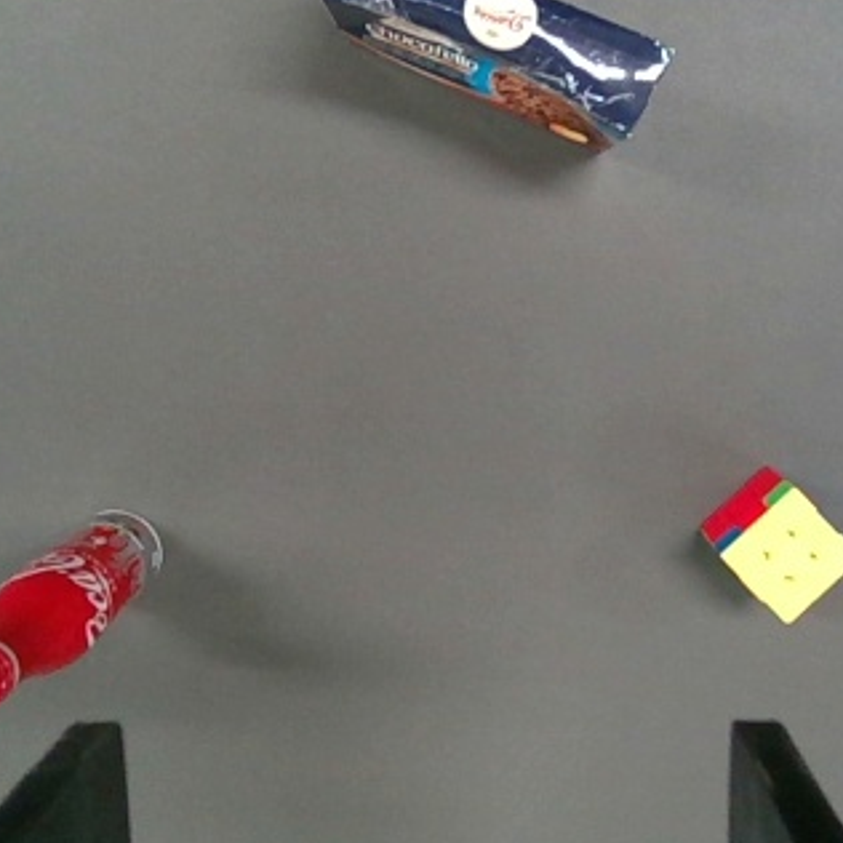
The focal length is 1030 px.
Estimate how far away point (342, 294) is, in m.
0.591
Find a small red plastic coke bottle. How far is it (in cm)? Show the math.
Position in the image: (52, 612)
Opposite edges: (10, 579), (83, 653)
Apparent span = √((83 - 10)² + (653 - 579)²) = 104 px
Real span ≈ 5.1 cm
Distance from the camera = focal length × real span / apparent span = 1030 × 5.1 / 104 = 50.5 cm
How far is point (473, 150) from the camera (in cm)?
58.0
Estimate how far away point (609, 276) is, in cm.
59.3
